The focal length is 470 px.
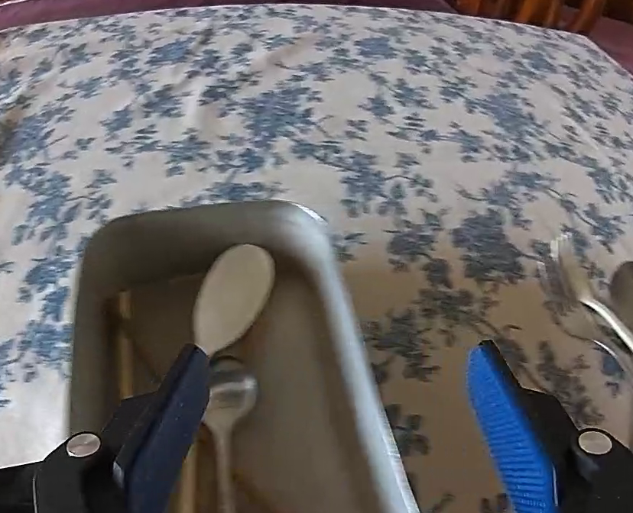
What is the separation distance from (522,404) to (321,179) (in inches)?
10.52

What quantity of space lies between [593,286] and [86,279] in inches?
12.29

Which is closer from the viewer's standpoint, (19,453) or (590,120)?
(19,453)

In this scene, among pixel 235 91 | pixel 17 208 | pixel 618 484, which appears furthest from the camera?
pixel 235 91

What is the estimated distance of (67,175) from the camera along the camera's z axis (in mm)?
319

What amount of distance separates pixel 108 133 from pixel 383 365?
0.288 m

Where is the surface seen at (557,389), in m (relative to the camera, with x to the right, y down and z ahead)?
(0.135, 0.078, 0.234)

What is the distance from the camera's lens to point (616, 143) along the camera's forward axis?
419 mm

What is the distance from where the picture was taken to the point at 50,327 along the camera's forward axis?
23.8 cm

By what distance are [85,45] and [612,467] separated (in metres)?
0.587

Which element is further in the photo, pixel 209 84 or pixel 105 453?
pixel 209 84

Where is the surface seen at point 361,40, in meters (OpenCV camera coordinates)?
(0.052, -0.253, 0.509)

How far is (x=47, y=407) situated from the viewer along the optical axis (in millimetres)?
207

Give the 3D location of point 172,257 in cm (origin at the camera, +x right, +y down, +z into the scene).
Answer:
(-7.9, 0.1, 25.0)

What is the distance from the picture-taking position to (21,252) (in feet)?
0.887

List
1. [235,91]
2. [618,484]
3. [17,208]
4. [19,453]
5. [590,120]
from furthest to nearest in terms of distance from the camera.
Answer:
[590,120] > [235,91] > [17,208] > [19,453] > [618,484]

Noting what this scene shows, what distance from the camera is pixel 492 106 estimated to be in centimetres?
43.5

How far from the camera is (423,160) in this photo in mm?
360

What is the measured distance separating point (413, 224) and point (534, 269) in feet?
0.294

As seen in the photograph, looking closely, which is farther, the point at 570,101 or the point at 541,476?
the point at 570,101

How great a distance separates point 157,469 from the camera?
0.264 ft

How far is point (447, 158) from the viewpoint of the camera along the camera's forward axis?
0.366 meters

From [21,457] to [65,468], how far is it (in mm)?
171
